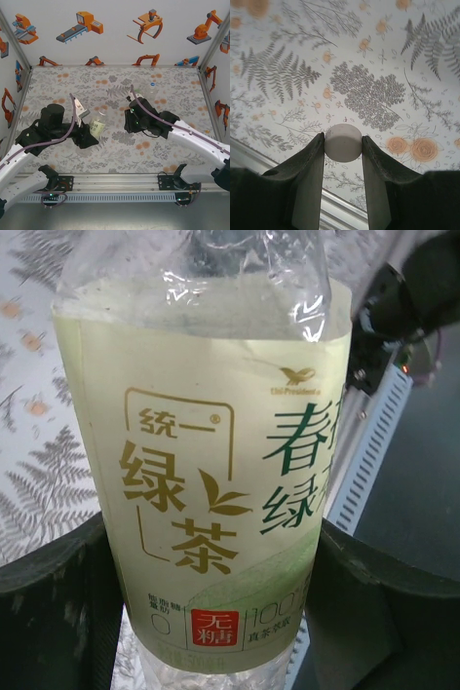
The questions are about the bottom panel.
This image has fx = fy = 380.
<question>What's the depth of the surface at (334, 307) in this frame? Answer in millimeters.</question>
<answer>66 millimeters</answer>
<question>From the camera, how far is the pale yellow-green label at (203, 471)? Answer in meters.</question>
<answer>0.069 meters</answer>
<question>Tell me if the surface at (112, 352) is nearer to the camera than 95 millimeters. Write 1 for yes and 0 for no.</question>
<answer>1</answer>
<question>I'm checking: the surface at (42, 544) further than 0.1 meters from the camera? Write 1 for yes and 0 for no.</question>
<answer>1</answer>
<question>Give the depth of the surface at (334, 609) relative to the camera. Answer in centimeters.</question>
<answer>9.3 centimeters</answer>
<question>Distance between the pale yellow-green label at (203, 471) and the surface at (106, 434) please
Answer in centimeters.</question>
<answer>2.0 centimeters</answer>
